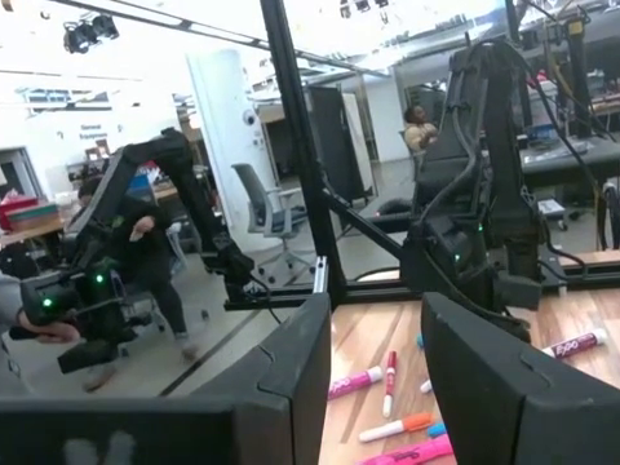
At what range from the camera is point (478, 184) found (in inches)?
17.80

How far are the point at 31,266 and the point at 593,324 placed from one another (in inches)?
131.24

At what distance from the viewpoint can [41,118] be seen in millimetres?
4762

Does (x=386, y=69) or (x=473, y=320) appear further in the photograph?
(x=386, y=69)

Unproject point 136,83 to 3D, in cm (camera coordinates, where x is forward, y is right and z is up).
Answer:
(505.0, -203.3, 175.4)

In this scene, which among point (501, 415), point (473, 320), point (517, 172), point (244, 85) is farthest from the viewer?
point (244, 85)

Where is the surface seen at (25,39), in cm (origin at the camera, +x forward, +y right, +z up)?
(466.0, -304.2, 207.0)

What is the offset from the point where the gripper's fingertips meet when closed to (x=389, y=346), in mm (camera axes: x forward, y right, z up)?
(540, 108, -160)

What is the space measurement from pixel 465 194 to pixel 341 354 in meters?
0.336

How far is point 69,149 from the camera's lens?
486.9 cm

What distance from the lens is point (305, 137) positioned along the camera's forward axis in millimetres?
783

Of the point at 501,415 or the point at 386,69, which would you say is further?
the point at 386,69

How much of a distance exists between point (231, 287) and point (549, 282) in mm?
643

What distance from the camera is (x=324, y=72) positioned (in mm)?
5031

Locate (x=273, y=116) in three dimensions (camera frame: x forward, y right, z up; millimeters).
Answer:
(4905, -417, 1339)

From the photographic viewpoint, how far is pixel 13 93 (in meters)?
4.625

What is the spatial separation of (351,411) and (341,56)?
16.472ft

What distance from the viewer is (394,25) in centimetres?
475.5

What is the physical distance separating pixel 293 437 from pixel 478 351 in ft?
0.113

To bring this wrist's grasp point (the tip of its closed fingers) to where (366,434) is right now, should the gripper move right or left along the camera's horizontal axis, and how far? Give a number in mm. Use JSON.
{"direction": "right", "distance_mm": 46}

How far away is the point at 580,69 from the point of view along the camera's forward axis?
134.1 cm

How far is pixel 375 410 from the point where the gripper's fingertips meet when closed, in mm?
452

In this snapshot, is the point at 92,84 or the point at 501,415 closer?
the point at 501,415

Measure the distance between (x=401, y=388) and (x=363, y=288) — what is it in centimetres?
34.0

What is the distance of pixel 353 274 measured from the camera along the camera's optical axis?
93.5cm

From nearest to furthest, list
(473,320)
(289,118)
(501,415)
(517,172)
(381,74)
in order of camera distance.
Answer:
1. (501,415)
2. (473,320)
3. (517,172)
4. (289,118)
5. (381,74)

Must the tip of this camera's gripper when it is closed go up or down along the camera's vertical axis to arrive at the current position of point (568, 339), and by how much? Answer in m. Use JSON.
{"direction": "down", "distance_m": 0.126}
